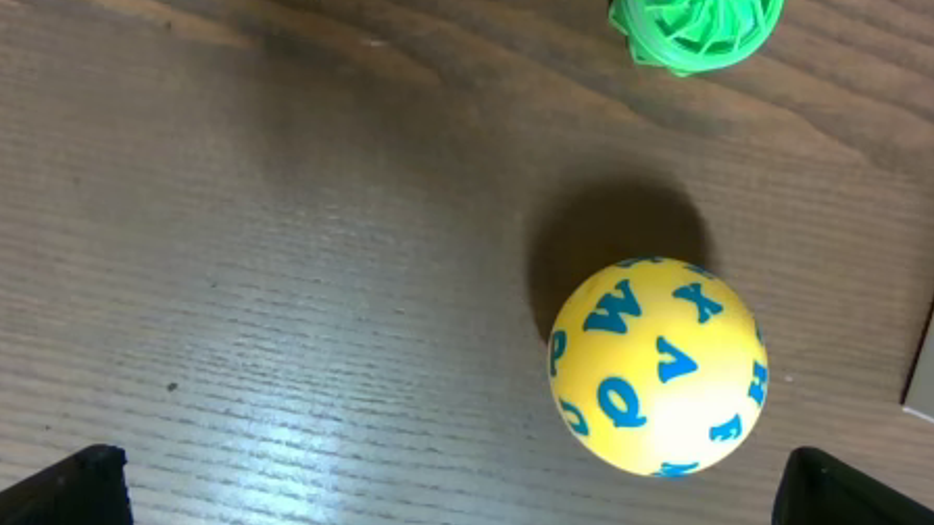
Input: If each half of the frame held a separate inventory, which half's inventory, left or right, would be missing the yellow ball? Answer in JSON.
Output: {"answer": "left"}
Input: Is the yellow ball's pixel x-coordinate greater than half the image width? Answer in JSON.
Output: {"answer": "yes"}
